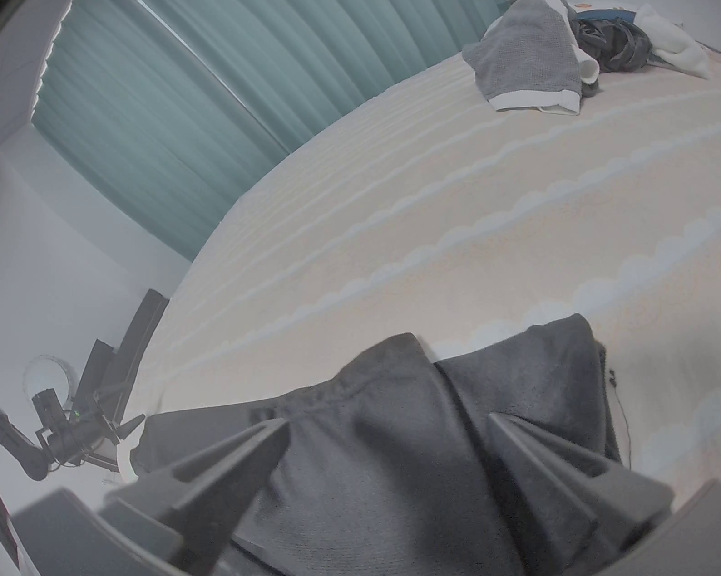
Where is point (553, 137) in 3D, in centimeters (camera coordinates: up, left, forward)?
(14.2, -17.2, 15.3)

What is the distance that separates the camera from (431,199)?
0.651ft

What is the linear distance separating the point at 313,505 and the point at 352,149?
0.530 m

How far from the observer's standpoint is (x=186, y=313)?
0.534 meters

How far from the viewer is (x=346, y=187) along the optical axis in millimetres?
332

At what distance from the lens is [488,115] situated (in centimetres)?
23.5

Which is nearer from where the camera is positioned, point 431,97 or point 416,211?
point 416,211

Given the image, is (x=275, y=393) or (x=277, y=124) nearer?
(x=275, y=393)

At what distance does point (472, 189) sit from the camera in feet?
0.573

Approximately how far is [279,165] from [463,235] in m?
1.231

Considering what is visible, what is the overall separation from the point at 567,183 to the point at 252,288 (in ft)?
1.203

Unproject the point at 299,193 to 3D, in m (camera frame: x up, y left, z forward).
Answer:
(0.193, 0.126, 0.463)

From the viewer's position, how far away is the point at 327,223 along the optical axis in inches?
11.45

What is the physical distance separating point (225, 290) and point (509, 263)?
43.0 centimetres

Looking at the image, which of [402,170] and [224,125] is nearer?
[402,170]

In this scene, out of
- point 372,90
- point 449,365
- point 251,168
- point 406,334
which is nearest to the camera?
point 449,365

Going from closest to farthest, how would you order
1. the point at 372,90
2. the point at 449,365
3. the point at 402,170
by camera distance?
the point at 449,365, the point at 402,170, the point at 372,90

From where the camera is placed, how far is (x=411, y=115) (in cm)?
38.8

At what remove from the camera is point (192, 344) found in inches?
14.67

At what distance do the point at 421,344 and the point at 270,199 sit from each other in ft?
2.084

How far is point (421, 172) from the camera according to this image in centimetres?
23.6

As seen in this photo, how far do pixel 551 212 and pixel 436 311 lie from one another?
0.333ft

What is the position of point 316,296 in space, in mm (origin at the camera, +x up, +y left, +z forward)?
(-7, 40, 214)
